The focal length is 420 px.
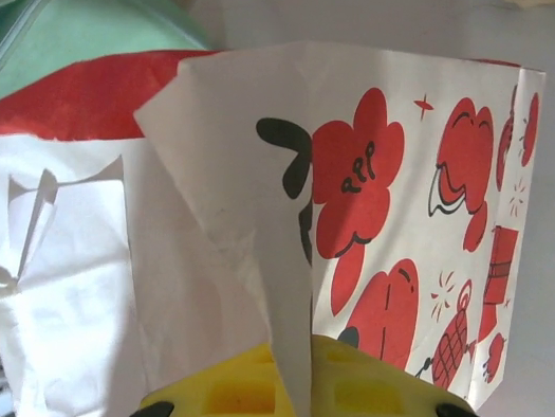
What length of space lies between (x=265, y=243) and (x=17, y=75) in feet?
1.41

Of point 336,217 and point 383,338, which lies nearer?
point 336,217

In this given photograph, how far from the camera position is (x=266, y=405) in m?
0.07

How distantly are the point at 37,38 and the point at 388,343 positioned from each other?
40.3cm

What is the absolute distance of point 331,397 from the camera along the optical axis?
0.217ft

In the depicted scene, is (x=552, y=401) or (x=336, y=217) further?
(x=552, y=401)

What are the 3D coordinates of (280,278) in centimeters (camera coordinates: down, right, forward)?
(1.3, 0.1, 7.6)

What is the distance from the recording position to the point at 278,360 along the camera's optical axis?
7.2 cm

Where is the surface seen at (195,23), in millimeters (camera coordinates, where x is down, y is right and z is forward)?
(-224, -100, 508)

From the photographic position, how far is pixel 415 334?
6.73 inches

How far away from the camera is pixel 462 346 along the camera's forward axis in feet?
0.70

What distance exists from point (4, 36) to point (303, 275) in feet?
1.43

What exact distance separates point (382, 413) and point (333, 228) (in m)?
0.06

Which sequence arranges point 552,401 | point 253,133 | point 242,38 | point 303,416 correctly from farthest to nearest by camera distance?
point 242,38, point 552,401, point 253,133, point 303,416

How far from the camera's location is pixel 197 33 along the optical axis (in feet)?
1.60

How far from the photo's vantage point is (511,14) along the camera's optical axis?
0.36 m

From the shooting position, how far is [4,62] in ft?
1.29

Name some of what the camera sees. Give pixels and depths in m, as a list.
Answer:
- green lidded container (70, 40): 0.396 m
